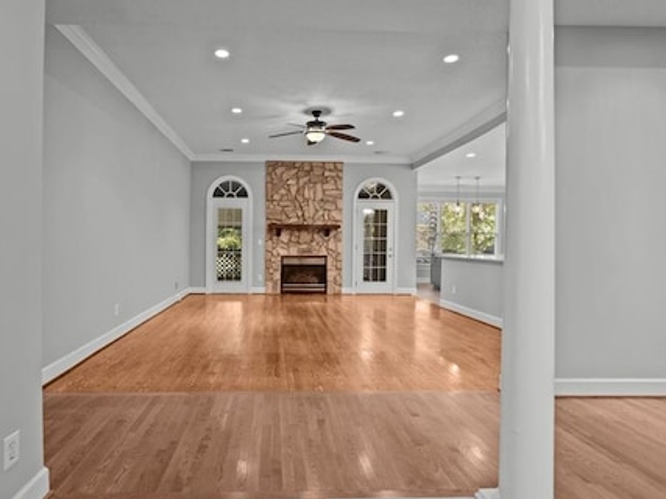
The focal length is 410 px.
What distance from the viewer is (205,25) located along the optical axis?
111 inches

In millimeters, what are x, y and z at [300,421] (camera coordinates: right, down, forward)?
(-217, 1058, 2523)

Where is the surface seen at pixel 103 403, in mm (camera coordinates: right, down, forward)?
(-1562, 1041, 2619)

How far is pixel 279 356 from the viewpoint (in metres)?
3.92

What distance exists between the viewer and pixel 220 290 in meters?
8.32

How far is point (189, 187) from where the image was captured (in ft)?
26.3

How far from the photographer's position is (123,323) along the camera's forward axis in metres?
4.42

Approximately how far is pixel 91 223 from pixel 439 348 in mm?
3656

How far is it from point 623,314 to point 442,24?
2.48m

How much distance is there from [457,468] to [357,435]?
1.77 feet

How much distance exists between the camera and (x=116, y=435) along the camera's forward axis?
2217mm

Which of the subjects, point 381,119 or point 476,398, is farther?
point 381,119

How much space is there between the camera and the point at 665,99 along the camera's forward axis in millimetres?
3323

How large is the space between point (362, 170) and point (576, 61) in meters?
5.71

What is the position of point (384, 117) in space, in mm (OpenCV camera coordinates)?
(686, -1870, 5907)

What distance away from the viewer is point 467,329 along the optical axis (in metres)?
5.43

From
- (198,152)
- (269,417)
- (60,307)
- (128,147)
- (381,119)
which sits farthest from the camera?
(198,152)

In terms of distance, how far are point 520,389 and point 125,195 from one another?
14.0 feet

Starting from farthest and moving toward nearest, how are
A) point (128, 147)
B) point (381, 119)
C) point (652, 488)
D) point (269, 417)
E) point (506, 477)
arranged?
point (381, 119) → point (128, 147) → point (269, 417) → point (652, 488) → point (506, 477)

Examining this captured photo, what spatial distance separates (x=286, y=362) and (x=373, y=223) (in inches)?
221

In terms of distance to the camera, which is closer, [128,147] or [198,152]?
[128,147]

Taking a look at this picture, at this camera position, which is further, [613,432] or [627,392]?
[627,392]

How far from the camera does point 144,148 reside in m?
5.06
